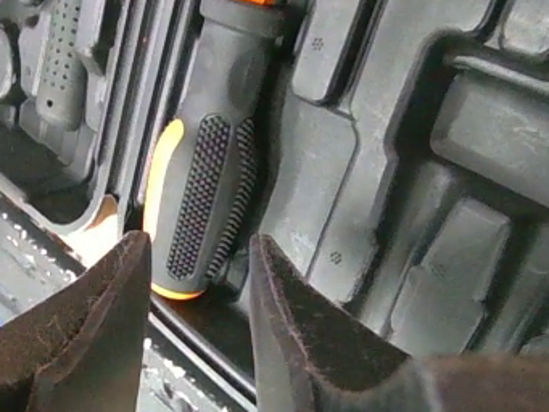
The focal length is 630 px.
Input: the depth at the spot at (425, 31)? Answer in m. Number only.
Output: 0.144
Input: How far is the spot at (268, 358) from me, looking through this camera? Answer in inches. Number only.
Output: 4.0
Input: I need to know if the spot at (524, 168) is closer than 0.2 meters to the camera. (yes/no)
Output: Yes.
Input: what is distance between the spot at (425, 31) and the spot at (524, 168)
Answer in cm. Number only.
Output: 3.8
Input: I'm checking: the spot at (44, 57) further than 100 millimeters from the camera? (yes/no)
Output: Yes.
